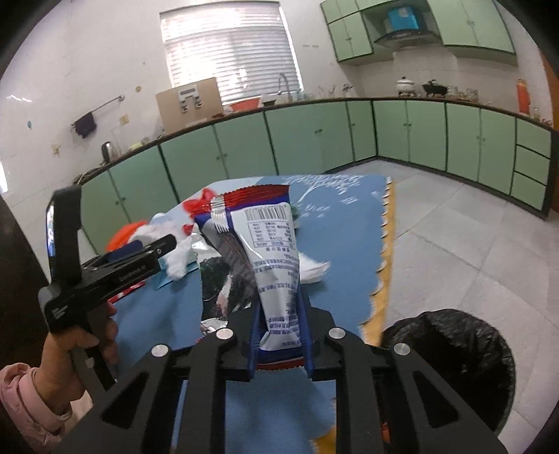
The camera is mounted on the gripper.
Query: Judging from the image, how far is the point at 458,179 from the point at 445,359 (m)? Reply in plain English.
Result: approx 2.00m
Query: What's the distance between the point at 308,146 and the point at 286,118 (m)? Reply in plain English.
Result: approx 0.35m
Query: distance camera the point at 241,420
[m] Reply in plain English.
Result: Close to 0.12m.
Query: Give the depth of the point at 265,79 relative to the camera. [m] Reply in plain English.
Result: 1.91m.
Query: What's the straight distance from the point at 265,79 over to the point at 167,123 (m)? Reply in plain English.
Result: That's roughly 1.21m.
Query: Would you say the point at 458,179 or the point at 445,359 is farther from the camera? Reply in plain English.
Result: I think the point at 458,179.
Query: What's the z-distance of the point at 286,118 from the camera (m)? Reply in plain English.
Result: 1.67m, roughly.
